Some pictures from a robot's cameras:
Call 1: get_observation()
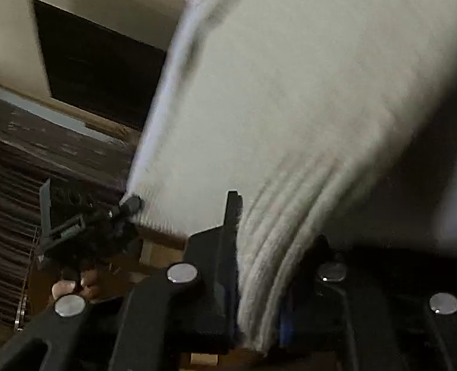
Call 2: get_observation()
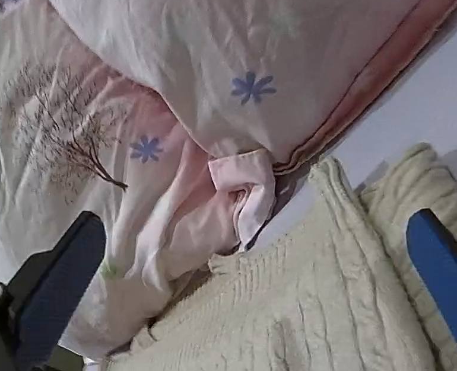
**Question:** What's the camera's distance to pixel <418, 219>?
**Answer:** about 4.0 inches

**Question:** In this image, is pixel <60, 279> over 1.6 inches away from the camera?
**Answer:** yes

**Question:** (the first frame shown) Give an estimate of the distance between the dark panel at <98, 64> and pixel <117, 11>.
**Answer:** about 8.5 inches

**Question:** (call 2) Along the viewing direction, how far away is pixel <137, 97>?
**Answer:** about 11.2 inches

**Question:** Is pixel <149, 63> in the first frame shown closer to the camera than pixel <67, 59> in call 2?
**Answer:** no

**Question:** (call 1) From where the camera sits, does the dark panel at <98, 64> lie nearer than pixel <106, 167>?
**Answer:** yes

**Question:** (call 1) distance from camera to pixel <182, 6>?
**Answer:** about 40.4 inches

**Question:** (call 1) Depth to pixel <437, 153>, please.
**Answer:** about 4.3 inches

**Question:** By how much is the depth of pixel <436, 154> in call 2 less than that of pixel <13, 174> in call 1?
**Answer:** 139.3 inches

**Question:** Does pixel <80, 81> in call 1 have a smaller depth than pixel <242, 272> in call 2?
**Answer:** no

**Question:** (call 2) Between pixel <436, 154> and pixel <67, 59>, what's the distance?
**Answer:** about 10.8 inches

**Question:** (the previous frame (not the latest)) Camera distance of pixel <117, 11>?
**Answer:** about 44.9 inches

